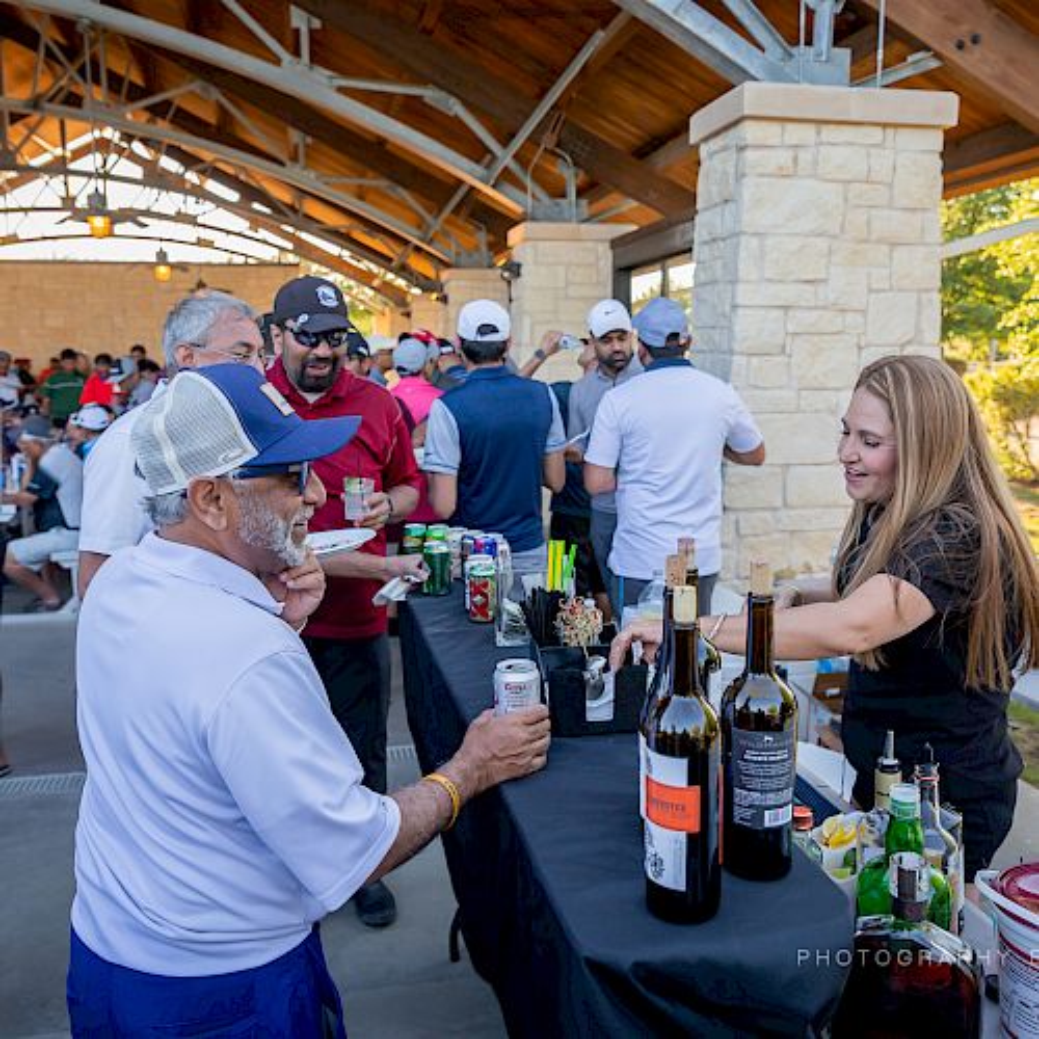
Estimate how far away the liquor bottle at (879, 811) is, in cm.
145.7
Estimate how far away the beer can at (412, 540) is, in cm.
309.6
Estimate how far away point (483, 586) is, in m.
2.57
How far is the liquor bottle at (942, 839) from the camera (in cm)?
141.2
